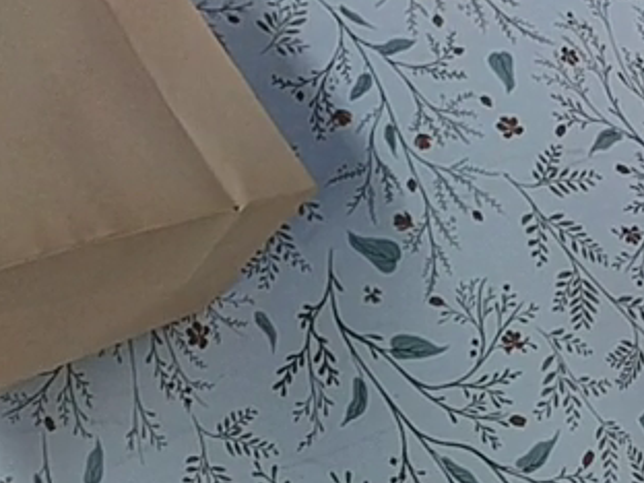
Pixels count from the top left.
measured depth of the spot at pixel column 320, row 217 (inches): 16.4
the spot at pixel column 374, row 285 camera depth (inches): 16.0
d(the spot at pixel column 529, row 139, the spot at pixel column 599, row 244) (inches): 3.3
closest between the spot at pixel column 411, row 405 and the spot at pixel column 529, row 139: spot at pixel column 411, row 405
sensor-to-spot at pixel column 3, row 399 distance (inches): 14.6
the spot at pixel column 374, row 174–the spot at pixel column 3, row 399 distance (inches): 10.1
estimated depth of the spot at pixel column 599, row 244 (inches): 16.7
